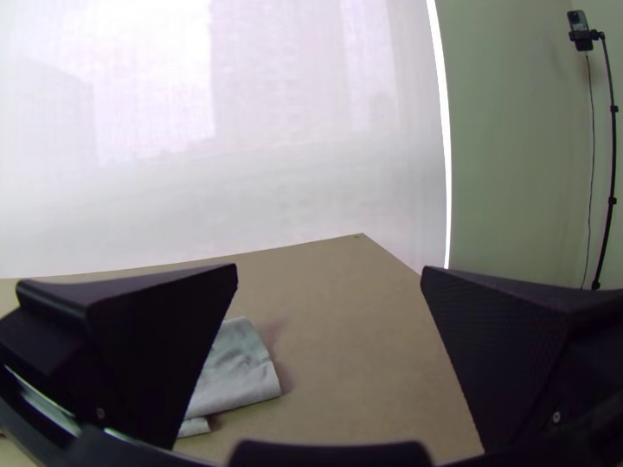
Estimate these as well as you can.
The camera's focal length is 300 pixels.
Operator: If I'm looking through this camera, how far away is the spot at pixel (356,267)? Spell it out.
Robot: Eighteen inches.
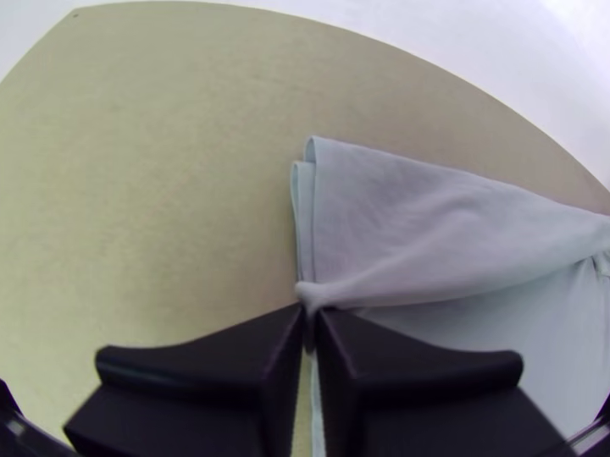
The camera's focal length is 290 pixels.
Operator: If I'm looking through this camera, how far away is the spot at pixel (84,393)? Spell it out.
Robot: Four inches.
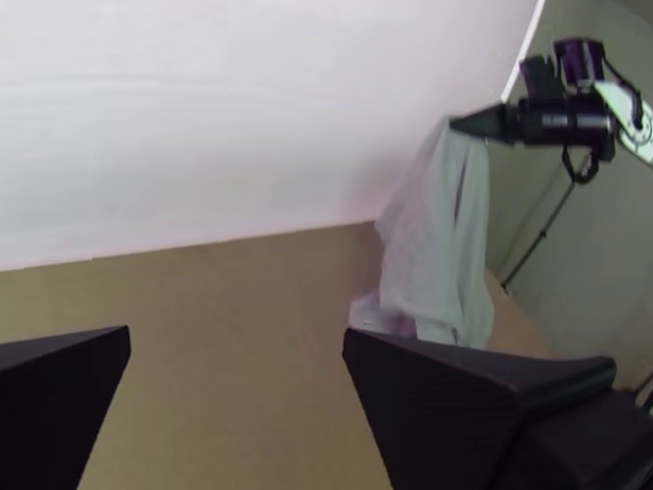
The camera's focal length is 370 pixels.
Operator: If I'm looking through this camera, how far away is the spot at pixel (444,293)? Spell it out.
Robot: Sixteen inches.
